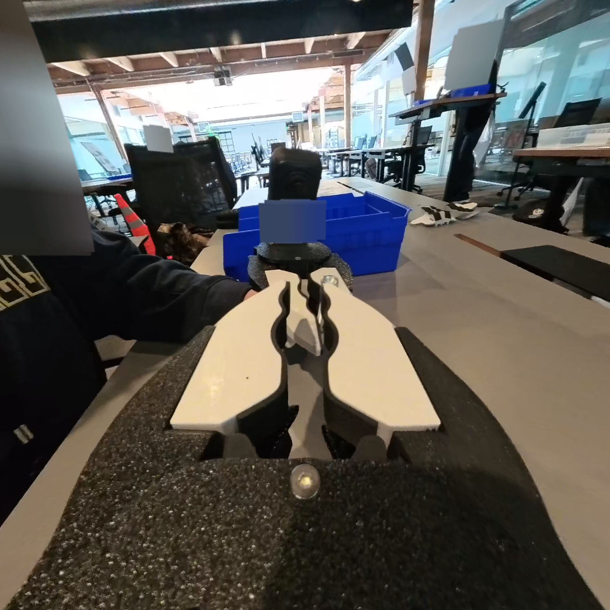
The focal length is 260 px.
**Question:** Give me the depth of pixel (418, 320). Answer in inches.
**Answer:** 12.5

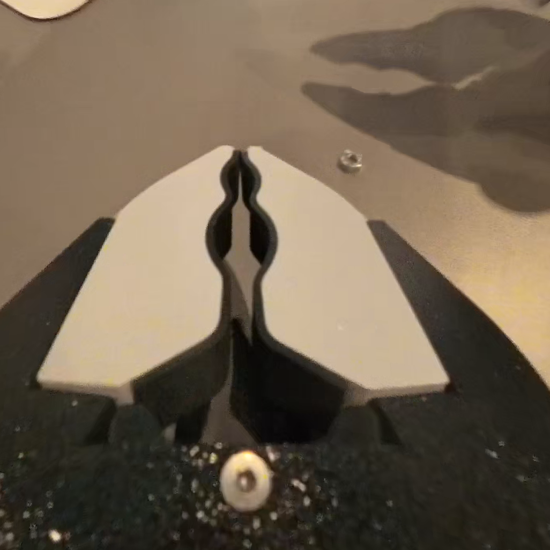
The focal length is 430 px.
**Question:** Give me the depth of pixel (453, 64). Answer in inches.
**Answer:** 8.5

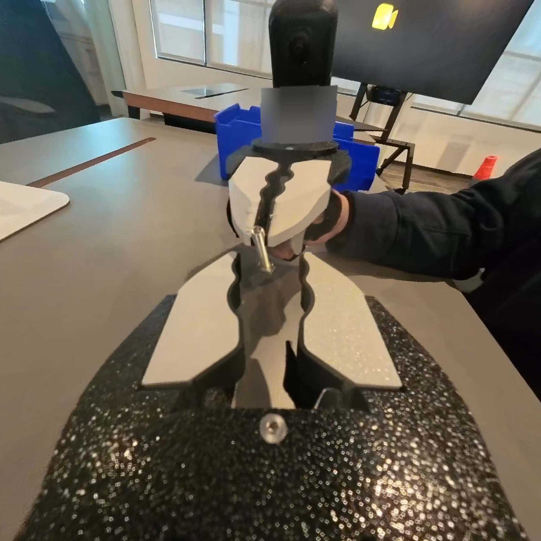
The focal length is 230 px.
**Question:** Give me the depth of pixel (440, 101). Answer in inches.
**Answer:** 121.6

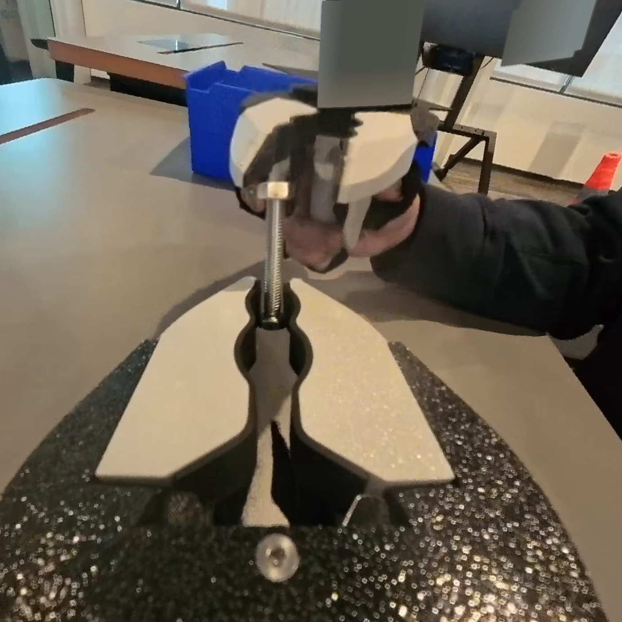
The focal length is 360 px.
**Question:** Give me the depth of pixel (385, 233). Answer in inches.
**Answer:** 9.8

